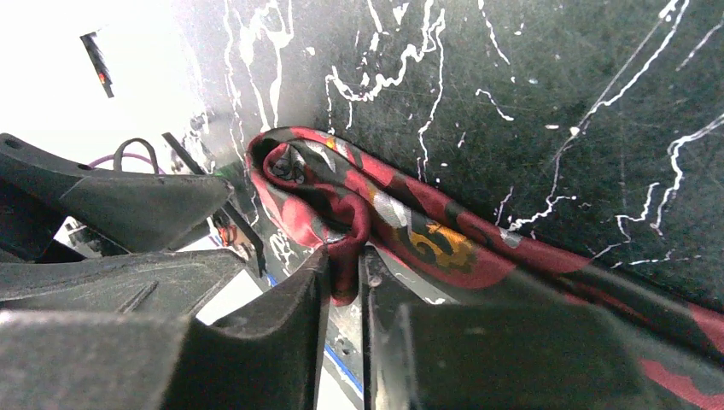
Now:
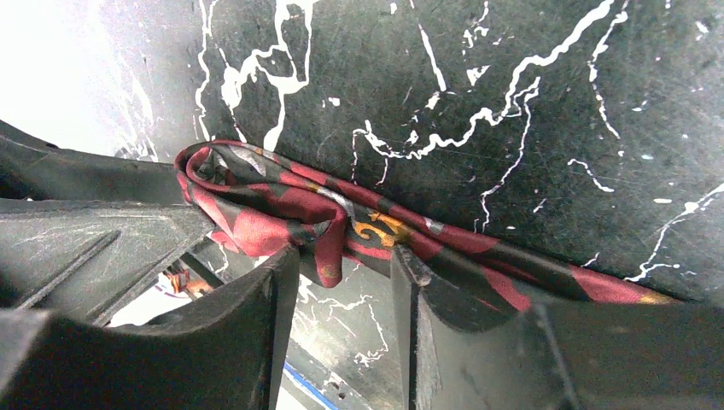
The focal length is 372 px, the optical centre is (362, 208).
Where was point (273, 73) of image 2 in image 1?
[270, 29]
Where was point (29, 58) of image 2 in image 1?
[128, 35]
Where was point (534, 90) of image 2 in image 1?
[442, 23]
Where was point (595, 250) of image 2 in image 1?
[509, 184]
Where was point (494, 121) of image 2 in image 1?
[418, 57]
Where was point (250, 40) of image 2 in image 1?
[253, 1]
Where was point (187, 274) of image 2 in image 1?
[234, 230]
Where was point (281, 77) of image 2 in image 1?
[275, 32]
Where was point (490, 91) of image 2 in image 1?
[411, 28]
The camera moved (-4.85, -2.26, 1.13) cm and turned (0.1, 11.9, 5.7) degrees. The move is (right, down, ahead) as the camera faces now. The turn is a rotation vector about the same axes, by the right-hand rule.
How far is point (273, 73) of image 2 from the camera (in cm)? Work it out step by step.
Same point in image 1: (270, 29)
Lens distortion: small
Corrected for the turn = (270, 29) rotated by (-0.1, -11.9, -5.7) degrees = (163, 30)
Disparity in x = 163 - 273 = -110 px
Pixels from centre = 163 - 362 = -199 px
Depth = (focal length × move right - pixels from centre × move ahead) / disparity = (372 × (-4.85) - (-199) × 1.13) / (-110) = (-1804.2 - (-224.87)) / (-110) = -1579.33 / (-110) = 14.4 cm
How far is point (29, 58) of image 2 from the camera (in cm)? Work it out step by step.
Same point in image 1: (128, 35)
Lens distortion: small
Corrected for the turn = (128, 35) rotated by (-0.1, -11.9, -5.7) degrees = (-18, 37)
Disparity in x = -18 - 29 = -47 px
Pixels from centre = -18 - 362 = -380 px
Depth = (focal length × move right - pixels from centre × move ahead) / disparity = (372 × (-4.85) - (-380) × 1.13) / (-47) = (-1804.2 - (-429.4)) / (-47) = -1374.8 / (-47) = 29.3 cm
